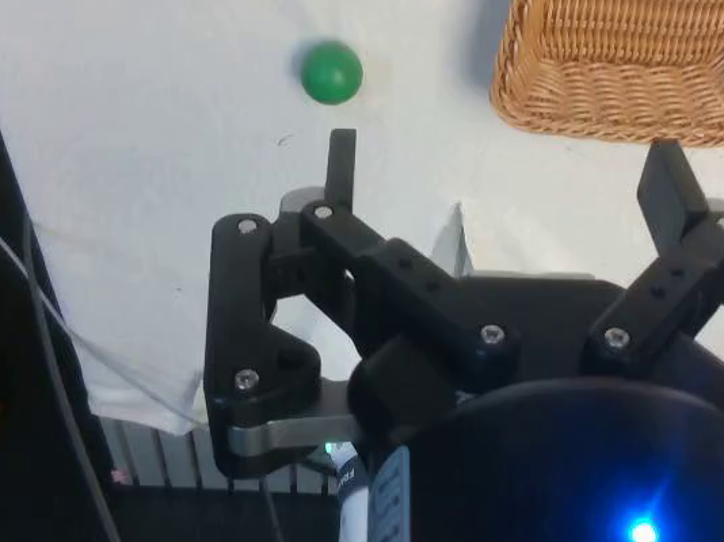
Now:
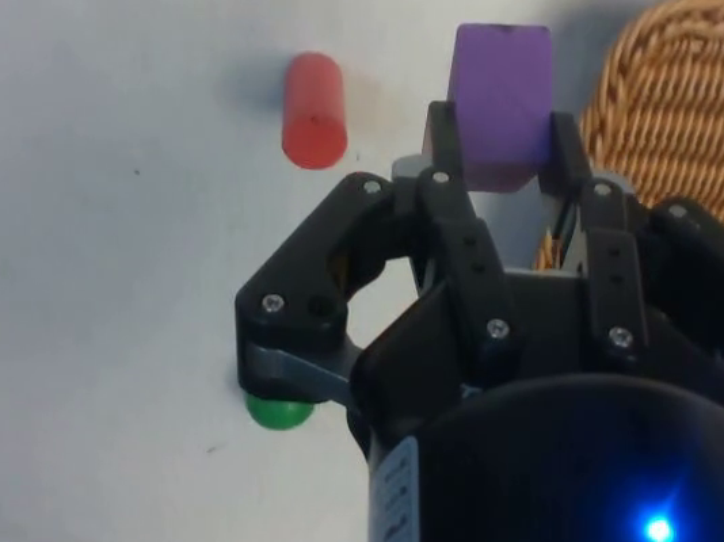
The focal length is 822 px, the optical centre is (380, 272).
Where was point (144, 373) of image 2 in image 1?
[216, 59]
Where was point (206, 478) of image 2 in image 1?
[280, 171]
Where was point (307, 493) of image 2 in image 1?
[366, 188]
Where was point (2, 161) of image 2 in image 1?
out of view
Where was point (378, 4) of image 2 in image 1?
out of view
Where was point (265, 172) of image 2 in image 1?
out of view
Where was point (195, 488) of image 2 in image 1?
[271, 180]
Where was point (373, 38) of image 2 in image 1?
out of view
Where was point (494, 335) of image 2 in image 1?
moved
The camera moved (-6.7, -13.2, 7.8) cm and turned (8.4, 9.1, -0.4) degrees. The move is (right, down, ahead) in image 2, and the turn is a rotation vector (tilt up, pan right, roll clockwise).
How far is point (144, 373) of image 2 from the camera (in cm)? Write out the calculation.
In image 1: (216, 59)
Lens distortion: small
Corrected for the turn = (216, 59) rotated by (-8.4, -9.1, 0.4) degrees = (82, 176)
Parallax in y = 176 - 373 = -197 px
Pixels from centre = 176 - 272 = -96 px
Depth = (focal length * move down - pixels from centre * move ahead) / parallax = (822 * (-13.2) - (-96) * 7.8) / (-197) = (-10850.4 - (-748.8)) / (-197) = -10101.6 / (-197) = 51.3 cm
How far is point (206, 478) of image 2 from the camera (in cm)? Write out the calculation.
In image 1: (280, 171)
Lens distortion: small
Corrected for the turn = (280, 171) rotated by (-8.4, -9.1, 0.4) degrees = (145, 290)
Parallax in y = 290 - 478 = -188 px
Pixels from centre = 290 - 272 = 18 px
Depth = (focal length * move down - pixels from centre * move ahead) / parallax = (822 * (-13.2) - 18 * 7.8) / (-188) = (-10850.4 - 140.4) / (-188) = -10990.8 / (-188) = 58.5 cm
